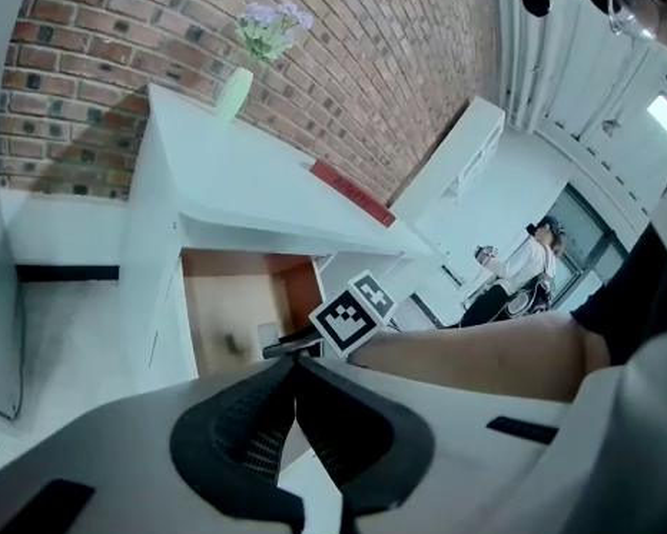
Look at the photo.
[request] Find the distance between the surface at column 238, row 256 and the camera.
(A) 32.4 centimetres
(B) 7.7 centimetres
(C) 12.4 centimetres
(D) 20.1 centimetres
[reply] (A) 32.4 centimetres
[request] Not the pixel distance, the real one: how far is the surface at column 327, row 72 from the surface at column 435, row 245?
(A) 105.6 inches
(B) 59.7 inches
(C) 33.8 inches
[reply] (B) 59.7 inches
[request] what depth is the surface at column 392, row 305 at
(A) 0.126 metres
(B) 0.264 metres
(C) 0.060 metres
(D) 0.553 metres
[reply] (B) 0.264 metres
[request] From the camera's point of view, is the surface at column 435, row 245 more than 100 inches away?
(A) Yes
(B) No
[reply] (B) No
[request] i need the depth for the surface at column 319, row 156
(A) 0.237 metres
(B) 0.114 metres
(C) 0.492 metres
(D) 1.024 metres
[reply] (D) 1.024 metres
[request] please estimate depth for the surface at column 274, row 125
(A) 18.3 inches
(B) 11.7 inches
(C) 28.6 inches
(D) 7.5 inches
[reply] (C) 28.6 inches
